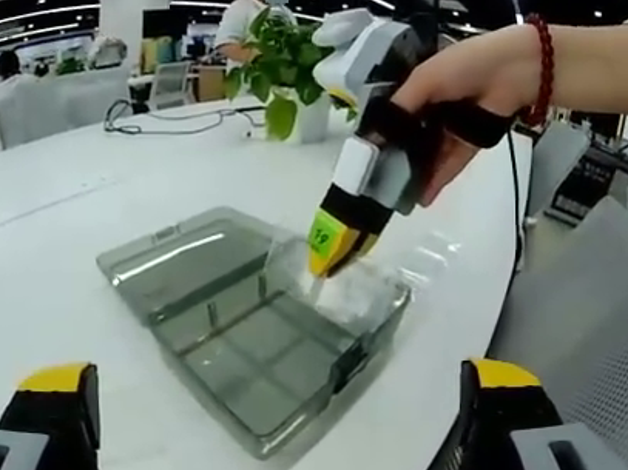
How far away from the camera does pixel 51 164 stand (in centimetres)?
53.9

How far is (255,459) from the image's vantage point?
0.520ft

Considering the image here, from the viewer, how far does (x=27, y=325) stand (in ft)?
0.65

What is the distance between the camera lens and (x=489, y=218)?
0.48m

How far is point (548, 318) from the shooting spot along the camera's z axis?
222 mm

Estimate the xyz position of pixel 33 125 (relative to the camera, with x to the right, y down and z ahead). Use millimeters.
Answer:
(-928, -366, 737)

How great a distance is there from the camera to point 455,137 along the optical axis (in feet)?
0.63

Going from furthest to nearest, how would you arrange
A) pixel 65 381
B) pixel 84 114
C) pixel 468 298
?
pixel 84 114 → pixel 468 298 → pixel 65 381

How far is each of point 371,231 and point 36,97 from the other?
1.18 m

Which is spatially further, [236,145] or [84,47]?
[84,47]

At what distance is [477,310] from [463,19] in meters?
6.27

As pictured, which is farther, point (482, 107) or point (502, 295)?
point (502, 295)

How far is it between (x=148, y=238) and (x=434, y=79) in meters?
0.29

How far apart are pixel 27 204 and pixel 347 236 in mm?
523

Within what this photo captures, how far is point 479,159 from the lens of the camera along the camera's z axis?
80.1 centimetres

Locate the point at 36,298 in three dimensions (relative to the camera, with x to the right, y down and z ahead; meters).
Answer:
(-0.269, 0.067, 0.229)

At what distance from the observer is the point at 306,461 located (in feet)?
0.53

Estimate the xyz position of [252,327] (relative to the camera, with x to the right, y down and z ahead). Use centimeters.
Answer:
(-4.9, 7.5, 25.2)

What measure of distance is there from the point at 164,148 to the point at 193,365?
1.841 feet

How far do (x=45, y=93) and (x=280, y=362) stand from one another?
3.845 ft

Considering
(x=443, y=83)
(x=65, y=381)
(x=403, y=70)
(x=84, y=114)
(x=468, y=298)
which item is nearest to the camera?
(x=65, y=381)

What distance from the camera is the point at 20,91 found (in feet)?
2.19
